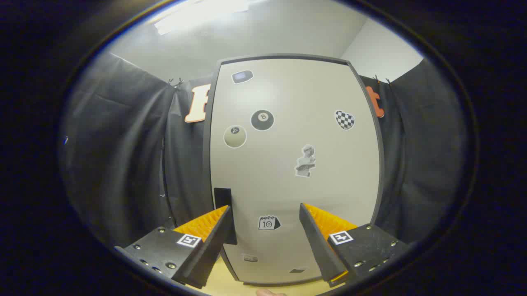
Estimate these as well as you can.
An arrow in the image starts at the dark rounded badge and ends at the checkered heart. Ignoring vertical movement, which way does it point, left or right?
Right
If a gradient fades the image to black at its bottom edge, which of the dark rectangular handle or the pale ball @ column 235, row 136 would be dimmed more?
The dark rectangular handle
Tap the checkered heart on its right side, camera view. Does the checkered heart end up closer or farther, relative to the dark rectangular handle?
Closer
If your eyes travel up the frame, which of the dark rectangular handle or the dark rounded badge is the final one they meet?
The dark rounded badge
